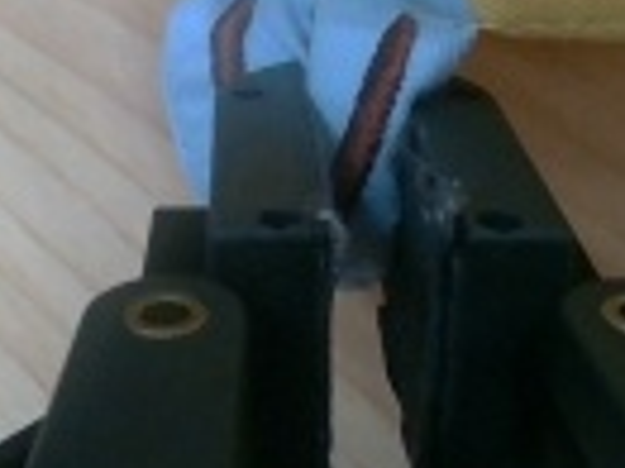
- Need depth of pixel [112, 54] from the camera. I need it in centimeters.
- The camera is 16.2 centimeters from pixel [112, 54].
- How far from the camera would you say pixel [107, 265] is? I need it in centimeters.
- 14.9 centimeters.
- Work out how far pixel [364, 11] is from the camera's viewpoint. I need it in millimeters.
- 100 millimeters, roughly.
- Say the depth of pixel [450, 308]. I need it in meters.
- I'd say 0.081 meters.
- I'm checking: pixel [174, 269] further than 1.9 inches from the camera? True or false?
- True.
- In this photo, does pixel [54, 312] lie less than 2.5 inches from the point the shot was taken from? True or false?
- False.
